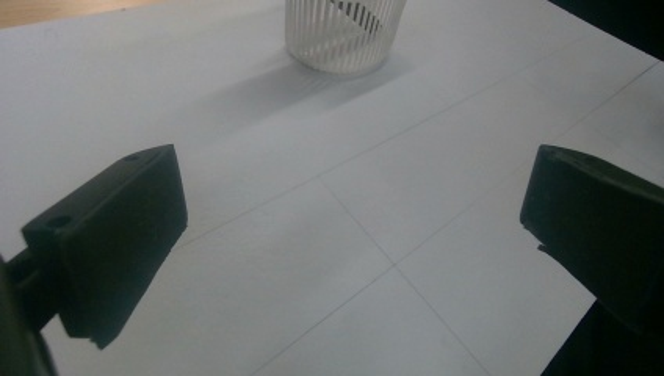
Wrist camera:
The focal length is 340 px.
Range to the basket at <345, 38>?
32 centimeters
How far does the camera sit from the spot at <412, 240>?
26 centimeters
Depth comparison between the spot at <609, 196> and the spot at <396, 242>: which is farther?
The spot at <396, 242>
Checking: how far is the basket at <345, 38> from the spot at <367, 79>?
6 centimeters
distance from camera to the spot at <631, 135>?
38 centimeters
Is the spot at <223, 74> less than 15 centimeters from the camera?
No
Please determine how far apart the spot at <609, 196> and the spot at <223, 74> are.
33 centimeters
